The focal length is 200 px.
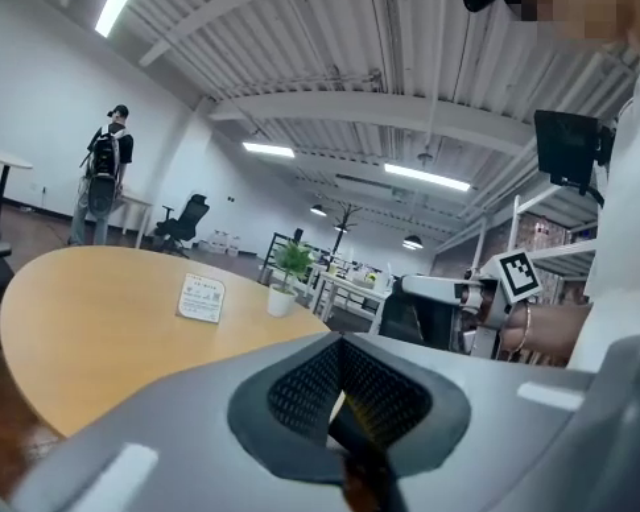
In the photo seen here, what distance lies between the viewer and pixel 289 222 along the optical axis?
6.149 metres

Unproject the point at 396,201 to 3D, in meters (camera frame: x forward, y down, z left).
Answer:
(4.579, -1.344, -1.890)

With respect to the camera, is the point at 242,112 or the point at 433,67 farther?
the point at 242,112

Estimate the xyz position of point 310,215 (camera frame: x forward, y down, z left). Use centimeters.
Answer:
(535.1, -109.5, 25.9)

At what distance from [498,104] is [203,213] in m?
4.529

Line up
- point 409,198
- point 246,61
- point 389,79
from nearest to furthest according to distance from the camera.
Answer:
point 389,79
point 246,61
point 409,198

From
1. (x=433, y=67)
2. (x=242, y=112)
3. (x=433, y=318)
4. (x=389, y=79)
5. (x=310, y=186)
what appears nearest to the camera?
(x=433, y=318)

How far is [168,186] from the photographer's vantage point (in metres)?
3.175

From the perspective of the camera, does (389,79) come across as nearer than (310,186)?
Yes

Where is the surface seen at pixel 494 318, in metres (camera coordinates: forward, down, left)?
(0.198, 0.086, -0.218)

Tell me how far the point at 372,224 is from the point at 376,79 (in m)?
3.545

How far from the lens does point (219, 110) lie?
312.4 centimetres

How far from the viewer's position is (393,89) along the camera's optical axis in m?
1.809

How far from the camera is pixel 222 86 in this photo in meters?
2.666

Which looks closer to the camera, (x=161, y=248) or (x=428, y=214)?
(x=161, y=248)

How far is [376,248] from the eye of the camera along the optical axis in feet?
16.364

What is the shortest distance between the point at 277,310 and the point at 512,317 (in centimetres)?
70.4

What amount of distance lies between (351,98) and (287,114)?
101.1 centimetres

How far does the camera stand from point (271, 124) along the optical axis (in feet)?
11.835

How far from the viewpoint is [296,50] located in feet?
5.370

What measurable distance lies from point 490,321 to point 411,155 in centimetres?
365.9

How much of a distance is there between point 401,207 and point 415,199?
0.608 m

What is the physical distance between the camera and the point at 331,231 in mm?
5120
